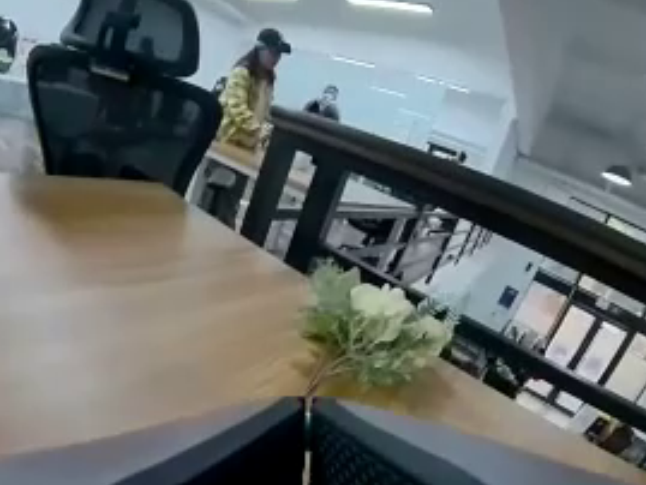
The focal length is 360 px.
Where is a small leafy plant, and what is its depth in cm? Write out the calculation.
Position in the image: (371, 327)
Edge pixels: (300, 330), (437, 318)
Span in pixels = sqrt((437 - 300)^2 + (330 - 318)^2) = 138 px
Real span: about 16.4 cm
Depth = focal length * real span / span in pixels = 360 * 16.4 / 138 = 42.8 cm
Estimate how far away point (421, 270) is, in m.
2.876
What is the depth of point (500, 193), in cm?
53.6
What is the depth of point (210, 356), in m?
0.343
